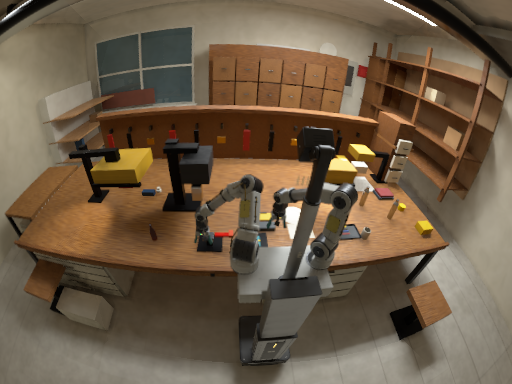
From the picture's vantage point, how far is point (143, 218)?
1844 mm

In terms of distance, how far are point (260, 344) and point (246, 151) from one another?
229.9 centimetres

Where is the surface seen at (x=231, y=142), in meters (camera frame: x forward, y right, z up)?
(2.762, -0.316, 0.639)

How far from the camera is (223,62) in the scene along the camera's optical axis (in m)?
3.597

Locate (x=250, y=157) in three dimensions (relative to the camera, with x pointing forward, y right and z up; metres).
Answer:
(2.910, -0.074, 0.464)

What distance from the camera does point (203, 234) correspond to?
3.567 ft

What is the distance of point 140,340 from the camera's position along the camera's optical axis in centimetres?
154.3

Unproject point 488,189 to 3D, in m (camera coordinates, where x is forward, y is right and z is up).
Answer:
(2.085, 3.759, 0.040)

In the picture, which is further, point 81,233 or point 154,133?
point 154,133

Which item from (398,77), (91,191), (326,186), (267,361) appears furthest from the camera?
(398,77)

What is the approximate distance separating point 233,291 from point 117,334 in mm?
1336

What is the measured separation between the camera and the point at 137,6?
295.9 cm

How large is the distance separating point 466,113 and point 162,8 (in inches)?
249.47

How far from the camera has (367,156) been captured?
2.326 m

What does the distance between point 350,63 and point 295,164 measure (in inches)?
135.54

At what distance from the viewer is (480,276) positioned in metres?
2.050

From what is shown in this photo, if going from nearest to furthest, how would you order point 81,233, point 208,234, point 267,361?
point 208,234 < point 267,361 < point 81,233

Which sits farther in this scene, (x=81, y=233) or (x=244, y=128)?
(x=244, y=128)

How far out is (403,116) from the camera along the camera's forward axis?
3596 mm

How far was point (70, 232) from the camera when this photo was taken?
155.9cm

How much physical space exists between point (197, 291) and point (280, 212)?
161.6cm

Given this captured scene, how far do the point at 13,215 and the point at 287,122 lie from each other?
3.947 metres

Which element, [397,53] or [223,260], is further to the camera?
[397,53]
